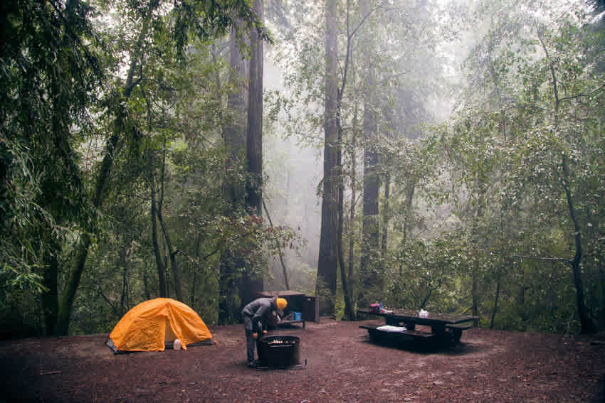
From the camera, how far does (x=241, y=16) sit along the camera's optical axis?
6.52 m

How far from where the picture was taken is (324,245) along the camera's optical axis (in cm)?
1383

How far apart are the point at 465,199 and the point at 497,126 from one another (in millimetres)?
5939

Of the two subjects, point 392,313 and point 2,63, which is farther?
point 392,313

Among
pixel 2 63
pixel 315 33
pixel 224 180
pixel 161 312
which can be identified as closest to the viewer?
pixel 2 63

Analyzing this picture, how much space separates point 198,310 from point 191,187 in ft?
14.2

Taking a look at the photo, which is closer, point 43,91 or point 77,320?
point 43,91

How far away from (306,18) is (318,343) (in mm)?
13336

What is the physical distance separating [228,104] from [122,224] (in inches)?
213

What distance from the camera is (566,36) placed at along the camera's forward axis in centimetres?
876

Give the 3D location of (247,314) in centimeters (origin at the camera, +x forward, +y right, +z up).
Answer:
(741, -104, -214)

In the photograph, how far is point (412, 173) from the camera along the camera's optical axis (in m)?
12.6

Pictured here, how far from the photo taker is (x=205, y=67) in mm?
11000

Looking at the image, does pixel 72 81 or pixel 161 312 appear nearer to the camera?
pixel 72 81

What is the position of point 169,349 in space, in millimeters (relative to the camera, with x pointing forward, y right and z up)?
(8375, -2854, -3166)

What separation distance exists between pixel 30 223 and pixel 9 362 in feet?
13.9

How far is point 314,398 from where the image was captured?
557cm

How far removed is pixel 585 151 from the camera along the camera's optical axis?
378 inches

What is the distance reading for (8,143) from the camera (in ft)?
13.7

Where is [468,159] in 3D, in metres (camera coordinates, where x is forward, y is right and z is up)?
(9.87, 4.19, 1.06)

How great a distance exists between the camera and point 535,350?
7570 mm

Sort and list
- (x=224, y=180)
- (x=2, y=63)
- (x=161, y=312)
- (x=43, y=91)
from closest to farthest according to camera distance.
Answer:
(x=2, y=63)
(x=43, y=91)
(x=161, y=312)
(x=224, y=180)

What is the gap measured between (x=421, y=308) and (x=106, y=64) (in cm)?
1090
